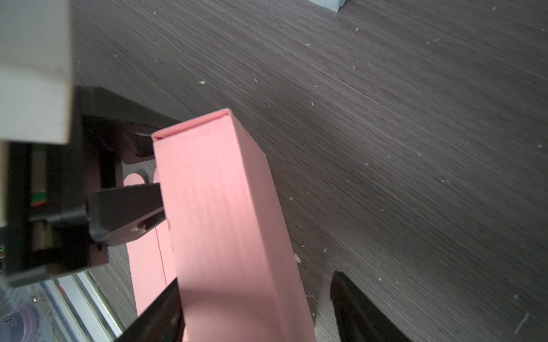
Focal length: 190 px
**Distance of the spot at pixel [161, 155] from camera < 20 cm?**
Yes.

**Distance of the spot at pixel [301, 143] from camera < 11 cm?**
No.

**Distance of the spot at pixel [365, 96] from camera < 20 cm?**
Yes.

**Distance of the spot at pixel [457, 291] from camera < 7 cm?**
No.

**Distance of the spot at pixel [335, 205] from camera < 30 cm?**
Yes.

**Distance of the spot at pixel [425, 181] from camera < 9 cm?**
No.

